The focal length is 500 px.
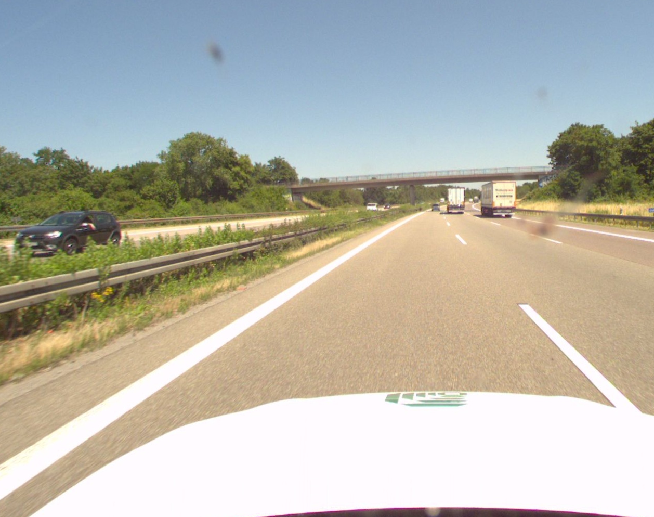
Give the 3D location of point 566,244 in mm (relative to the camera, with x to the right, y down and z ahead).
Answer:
(8908, -468, 17503)

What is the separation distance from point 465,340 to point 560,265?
7.42m

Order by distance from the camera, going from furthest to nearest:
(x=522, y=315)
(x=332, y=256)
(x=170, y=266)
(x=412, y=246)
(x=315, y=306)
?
(x=412, y=246), (x=332, y=256), (x=170, y=266), (x=315, y=306), (x=522, y=315)

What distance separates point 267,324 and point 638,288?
6.24 m

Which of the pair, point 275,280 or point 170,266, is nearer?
point 170,266

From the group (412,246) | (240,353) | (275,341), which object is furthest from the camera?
(412,246)

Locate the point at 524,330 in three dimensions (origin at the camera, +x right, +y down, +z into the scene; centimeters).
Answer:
(238, 85, 584)

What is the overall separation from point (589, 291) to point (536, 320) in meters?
2.48

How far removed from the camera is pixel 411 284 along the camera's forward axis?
9.50m

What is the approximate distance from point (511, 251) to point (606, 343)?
1059 centimetres

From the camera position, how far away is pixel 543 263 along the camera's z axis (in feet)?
39.8

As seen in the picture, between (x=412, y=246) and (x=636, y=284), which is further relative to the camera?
(x=412, y=246)

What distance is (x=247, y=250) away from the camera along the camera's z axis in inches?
564

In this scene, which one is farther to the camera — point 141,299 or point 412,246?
point 412,246

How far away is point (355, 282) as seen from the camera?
10.0 meters

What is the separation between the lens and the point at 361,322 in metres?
6.71

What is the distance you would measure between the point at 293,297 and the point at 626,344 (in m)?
5.21

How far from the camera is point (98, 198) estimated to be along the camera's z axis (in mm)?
44137

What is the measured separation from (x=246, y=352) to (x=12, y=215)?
3518 centimetres

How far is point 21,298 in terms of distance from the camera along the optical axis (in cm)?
683

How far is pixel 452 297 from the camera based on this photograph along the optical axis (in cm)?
806

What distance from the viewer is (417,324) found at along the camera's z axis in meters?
6.34

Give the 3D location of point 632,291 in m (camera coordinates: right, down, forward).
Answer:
(5.16, 0.59, 7.84)
